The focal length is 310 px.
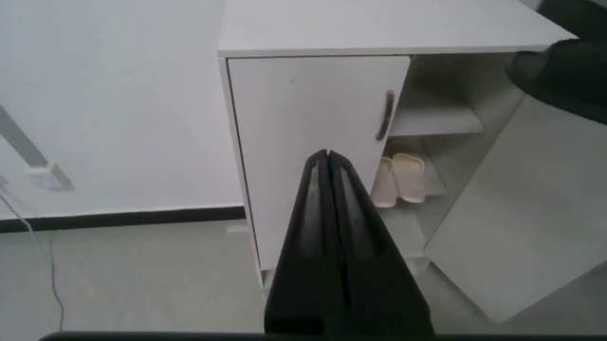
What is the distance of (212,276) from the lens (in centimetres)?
96.0

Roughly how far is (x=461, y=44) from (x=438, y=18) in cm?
7.9

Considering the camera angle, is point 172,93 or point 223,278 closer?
point 172,93

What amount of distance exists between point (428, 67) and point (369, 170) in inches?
13.71

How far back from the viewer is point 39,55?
61.7 cm

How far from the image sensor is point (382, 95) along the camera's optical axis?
0.437 meters

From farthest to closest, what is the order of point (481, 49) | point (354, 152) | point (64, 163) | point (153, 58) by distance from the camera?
point (64, 163) > point (153, 58) > point (354, 152) > point (481, 49)

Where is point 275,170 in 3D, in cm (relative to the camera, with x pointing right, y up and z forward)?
(-4.6, 0.6, 52.6)

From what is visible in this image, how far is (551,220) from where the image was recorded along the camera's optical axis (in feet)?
1.773

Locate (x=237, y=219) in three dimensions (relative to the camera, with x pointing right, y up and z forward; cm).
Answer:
(-22.6, -15.8, 108.2)

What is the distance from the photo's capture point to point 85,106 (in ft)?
2.328

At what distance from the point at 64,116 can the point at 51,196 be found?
0.338 meters

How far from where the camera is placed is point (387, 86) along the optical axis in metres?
0.427

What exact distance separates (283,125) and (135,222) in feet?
2.683

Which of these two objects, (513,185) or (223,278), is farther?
(223,278)

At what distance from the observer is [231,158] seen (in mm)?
874

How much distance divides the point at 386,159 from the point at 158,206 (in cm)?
72.3

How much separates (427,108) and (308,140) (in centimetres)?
31.6

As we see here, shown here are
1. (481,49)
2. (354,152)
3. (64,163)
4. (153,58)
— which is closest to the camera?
(481,49)

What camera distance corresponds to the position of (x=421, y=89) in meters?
0.702

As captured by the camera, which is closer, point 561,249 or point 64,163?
point 561,249

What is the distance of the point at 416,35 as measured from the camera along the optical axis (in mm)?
398

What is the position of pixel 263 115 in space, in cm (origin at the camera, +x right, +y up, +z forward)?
(-5.5, 8.2, 43.6)
